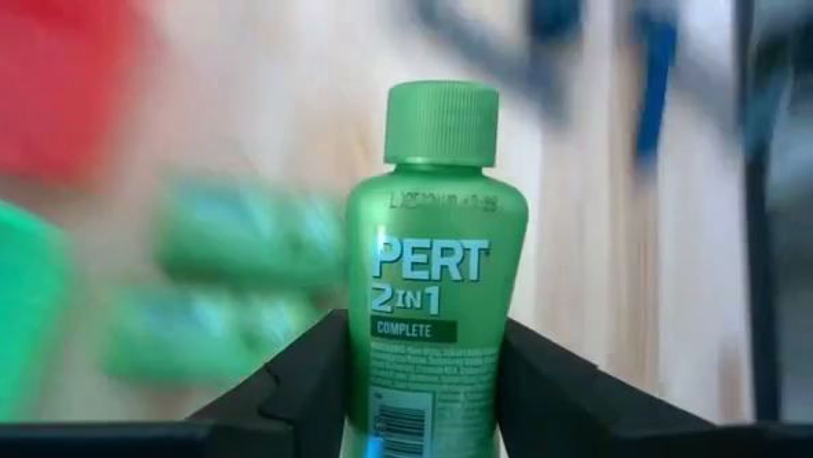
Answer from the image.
Input: Determine whether the small bottle near column 434, row 289 is within 6 cm of the end-effector fingertips.
Output: Yes
